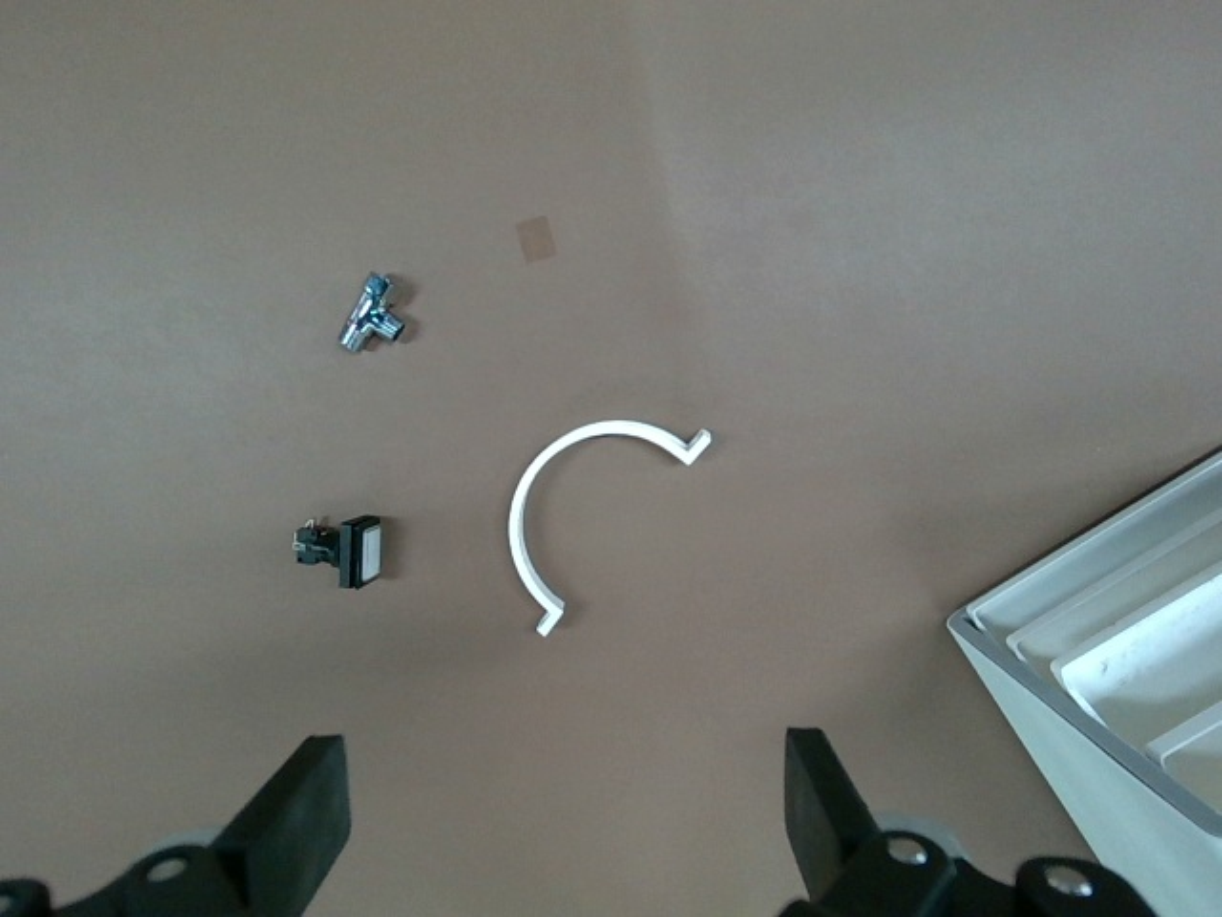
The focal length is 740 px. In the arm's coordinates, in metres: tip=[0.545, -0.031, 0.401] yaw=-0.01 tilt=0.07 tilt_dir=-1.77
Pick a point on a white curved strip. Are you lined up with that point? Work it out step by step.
White curved strip: at (608, 428)
Going straight down, the gripper lands at: (610, 464)
Offset right in the image ~ -0.001 m
Offset up in the image ~ 0.028 m
Image right, in the arm's axes = (cos(yaw), sin(yaw)) = (cos(-0.01), sin(-0.01)) = (1.000, -0.010)
Image up, in the arm's axes = (-sin(yaw), cos(yaw)) = (0.010, 1.000)
Move = offset right * image right + offset up * image up = -0.001 * (1.000, -0.010) + 0.028 * (0.010, 1.000) = (-0.001, 0.028) m
Target = tip + move = (0.545, -0.031) + (-0.001, 0.028) = (0.544, -0.003) m
Distance to move = sqrt((-0.001)**2 + 0.028**2) = 0.028 m
Lined up (within 0.02 m)? 0.028 >= 0.02, so no
